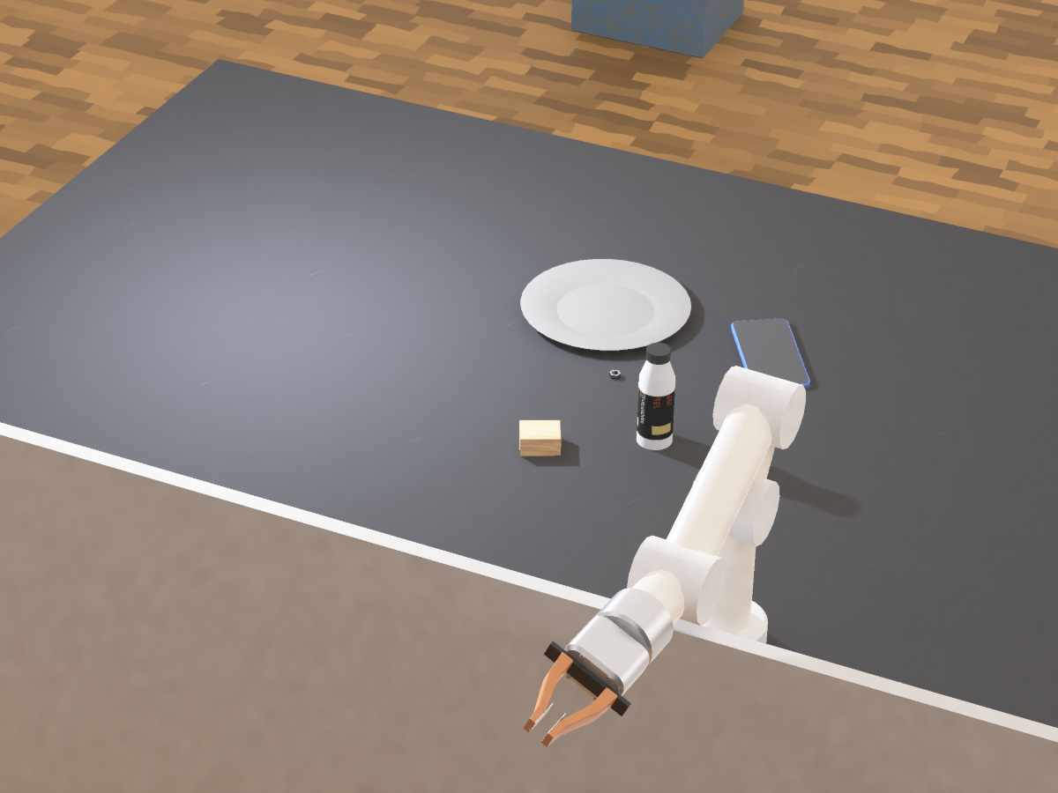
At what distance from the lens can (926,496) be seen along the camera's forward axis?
10.288ft

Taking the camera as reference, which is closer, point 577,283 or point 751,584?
point 751,584

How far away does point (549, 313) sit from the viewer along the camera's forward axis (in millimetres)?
3453

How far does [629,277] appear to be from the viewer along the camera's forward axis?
3.527 meters

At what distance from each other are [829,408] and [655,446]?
0.800 feet

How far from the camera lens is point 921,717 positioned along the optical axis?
256.8cm

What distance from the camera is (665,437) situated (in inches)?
126.11

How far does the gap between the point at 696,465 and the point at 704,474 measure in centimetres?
48.4

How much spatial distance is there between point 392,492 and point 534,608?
0.465 metres

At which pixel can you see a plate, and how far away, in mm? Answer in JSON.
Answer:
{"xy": [606, 304], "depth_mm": 3480}

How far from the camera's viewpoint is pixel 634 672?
8.240ft

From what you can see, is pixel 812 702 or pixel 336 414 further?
pixel 336 414

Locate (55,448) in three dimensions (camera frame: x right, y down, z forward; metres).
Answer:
(-0.530, 0.058, 2.900)

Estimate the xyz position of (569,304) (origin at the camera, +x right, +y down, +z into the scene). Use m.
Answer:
(0.054, -0.124, 3.479)

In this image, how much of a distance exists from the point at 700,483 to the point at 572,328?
2.525 feet

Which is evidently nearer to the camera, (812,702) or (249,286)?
(812,702)

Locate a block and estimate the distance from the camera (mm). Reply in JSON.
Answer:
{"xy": [540, 438], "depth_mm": 3183}

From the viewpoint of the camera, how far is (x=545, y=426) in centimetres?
320.5

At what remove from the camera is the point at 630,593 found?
2.563 metres
